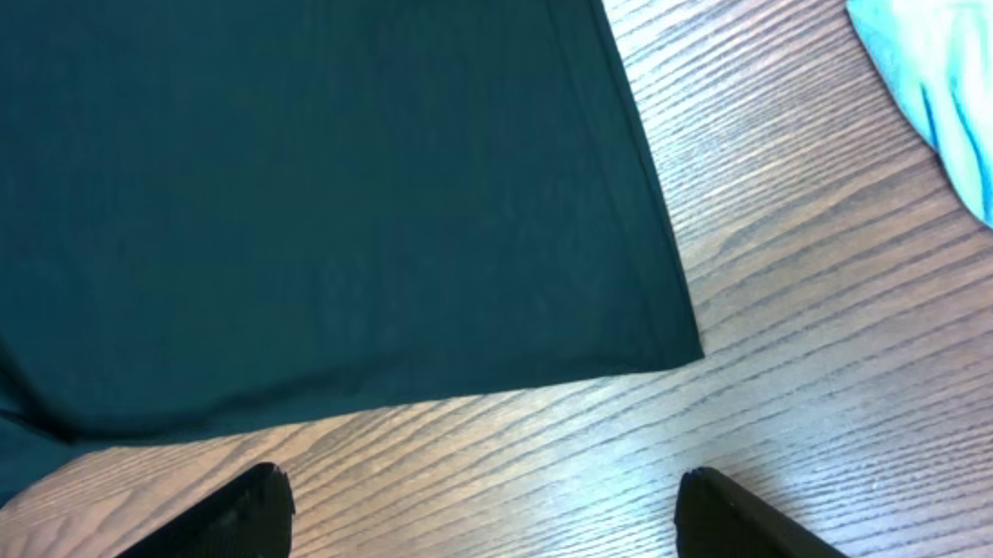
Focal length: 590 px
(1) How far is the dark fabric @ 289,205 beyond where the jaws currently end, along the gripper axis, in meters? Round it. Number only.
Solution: 0.24
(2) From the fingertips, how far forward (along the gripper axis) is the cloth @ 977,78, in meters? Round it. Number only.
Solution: 0.16
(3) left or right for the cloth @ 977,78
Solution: right
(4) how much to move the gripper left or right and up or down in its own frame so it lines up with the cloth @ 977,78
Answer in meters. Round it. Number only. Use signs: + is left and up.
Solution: -0.18, +0.05
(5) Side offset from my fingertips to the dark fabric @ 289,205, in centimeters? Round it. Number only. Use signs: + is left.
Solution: +11
